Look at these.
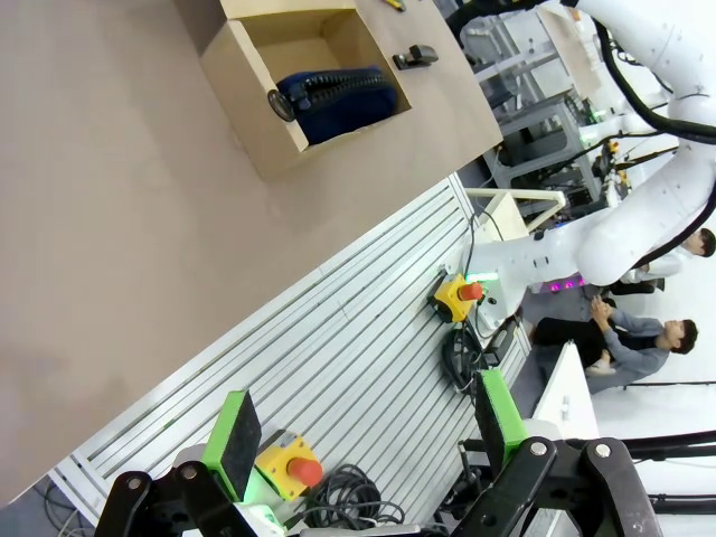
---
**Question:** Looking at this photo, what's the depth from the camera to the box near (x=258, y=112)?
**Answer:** around 0.421 m

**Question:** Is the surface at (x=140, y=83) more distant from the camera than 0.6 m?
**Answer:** no

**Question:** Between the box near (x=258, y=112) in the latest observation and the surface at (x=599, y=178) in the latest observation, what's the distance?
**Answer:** around 2.390 m

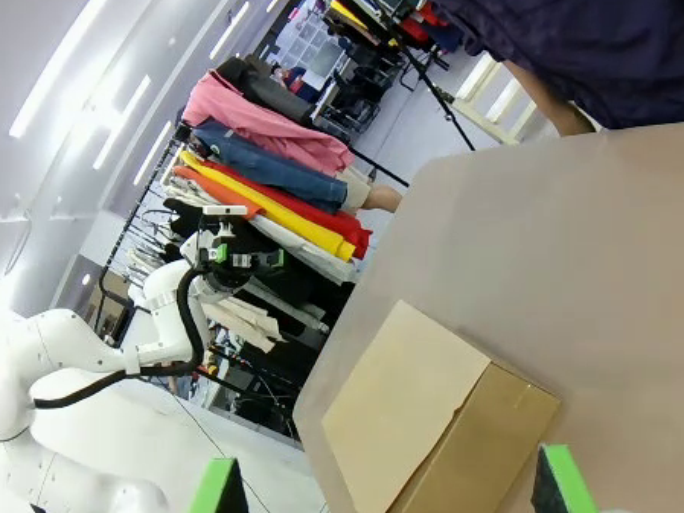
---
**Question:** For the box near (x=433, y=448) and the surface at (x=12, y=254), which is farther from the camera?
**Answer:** the surface at (x=12, y=254)

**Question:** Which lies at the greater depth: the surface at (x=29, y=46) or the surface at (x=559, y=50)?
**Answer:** the surface at (x=29, y=46)

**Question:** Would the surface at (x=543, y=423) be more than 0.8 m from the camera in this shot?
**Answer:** no

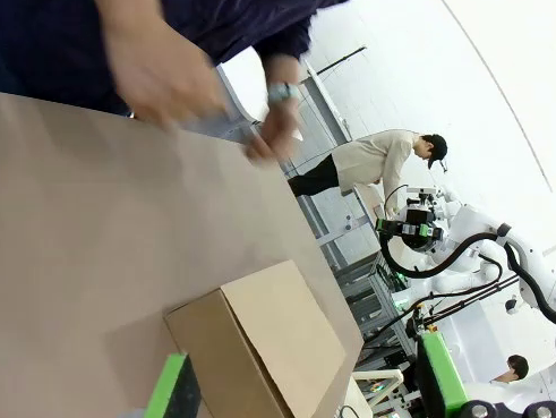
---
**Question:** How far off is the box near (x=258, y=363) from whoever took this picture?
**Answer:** around 0.418 m

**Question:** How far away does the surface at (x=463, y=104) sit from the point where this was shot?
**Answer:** around 3.731 m

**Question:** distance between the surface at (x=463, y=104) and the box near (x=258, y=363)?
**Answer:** around 3.988 m

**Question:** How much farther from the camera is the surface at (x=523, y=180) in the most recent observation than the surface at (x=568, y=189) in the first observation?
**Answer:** 1.308 m

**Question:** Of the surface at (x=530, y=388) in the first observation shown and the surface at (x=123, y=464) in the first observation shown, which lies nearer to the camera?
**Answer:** the surface at (x=123, y=464) in the first observation shown

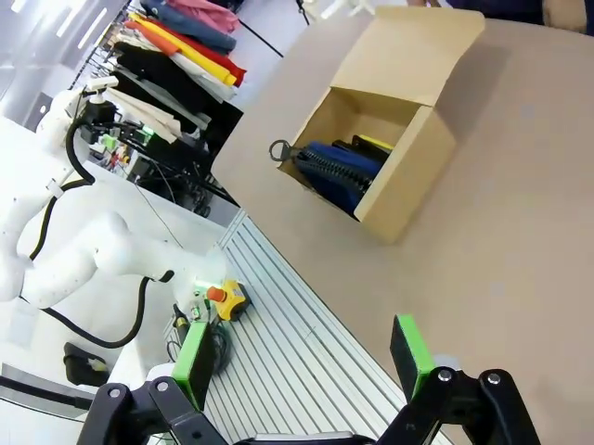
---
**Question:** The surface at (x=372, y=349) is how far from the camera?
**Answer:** around 0.422 m

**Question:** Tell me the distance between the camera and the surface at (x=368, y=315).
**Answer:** around 0.448 m

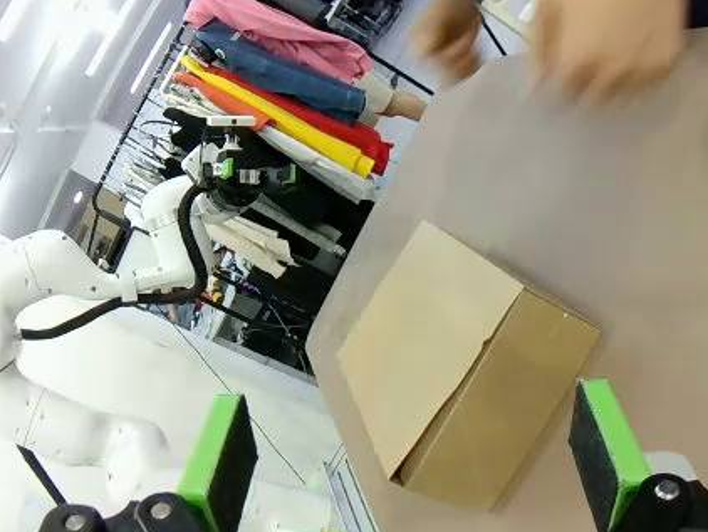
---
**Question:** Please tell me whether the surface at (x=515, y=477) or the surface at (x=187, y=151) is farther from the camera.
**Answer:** the surface at (x=187, y=151)

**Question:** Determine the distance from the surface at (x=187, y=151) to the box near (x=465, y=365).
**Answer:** around 1.873 m

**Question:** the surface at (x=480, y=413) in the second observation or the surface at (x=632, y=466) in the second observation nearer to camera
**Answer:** the surface at (x=632, y=466) in the second observation

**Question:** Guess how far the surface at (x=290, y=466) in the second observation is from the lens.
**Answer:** around 2.113 m

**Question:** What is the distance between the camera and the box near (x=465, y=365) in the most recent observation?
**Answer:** around 0.438 m

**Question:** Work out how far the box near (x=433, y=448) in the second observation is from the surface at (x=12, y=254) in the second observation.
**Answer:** around 4.610 m

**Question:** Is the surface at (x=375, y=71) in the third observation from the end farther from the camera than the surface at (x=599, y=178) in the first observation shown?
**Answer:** yes

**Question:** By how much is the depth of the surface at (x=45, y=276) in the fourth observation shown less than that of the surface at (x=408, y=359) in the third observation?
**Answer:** 1.787 m

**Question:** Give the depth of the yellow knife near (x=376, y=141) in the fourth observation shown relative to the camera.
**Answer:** around 0.550 m

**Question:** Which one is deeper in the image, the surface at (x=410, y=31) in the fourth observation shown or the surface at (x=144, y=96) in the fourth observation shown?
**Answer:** the surface at (x=144, y=96) in the fourth observation shown

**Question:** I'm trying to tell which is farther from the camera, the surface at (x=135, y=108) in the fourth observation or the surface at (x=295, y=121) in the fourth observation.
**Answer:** the surface at (x=135, y=108) in the fourth observation

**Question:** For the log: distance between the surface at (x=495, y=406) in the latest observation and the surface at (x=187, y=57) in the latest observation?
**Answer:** around 1.887 m

